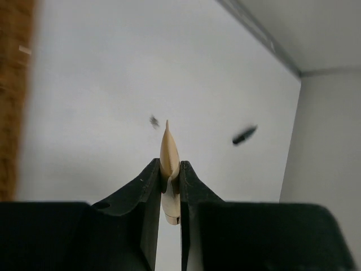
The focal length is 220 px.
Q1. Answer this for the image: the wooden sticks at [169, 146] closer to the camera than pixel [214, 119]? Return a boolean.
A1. True

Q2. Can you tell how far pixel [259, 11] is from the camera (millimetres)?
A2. I'd say 525 millimetres.

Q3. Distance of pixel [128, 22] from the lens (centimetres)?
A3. That's 30.5 centimetres.

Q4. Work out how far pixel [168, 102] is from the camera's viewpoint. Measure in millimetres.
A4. Roughly 374 millimetres.

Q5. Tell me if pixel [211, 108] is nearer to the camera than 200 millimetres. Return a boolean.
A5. False

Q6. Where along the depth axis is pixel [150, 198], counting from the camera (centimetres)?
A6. Looks like 9.0 centimetres.

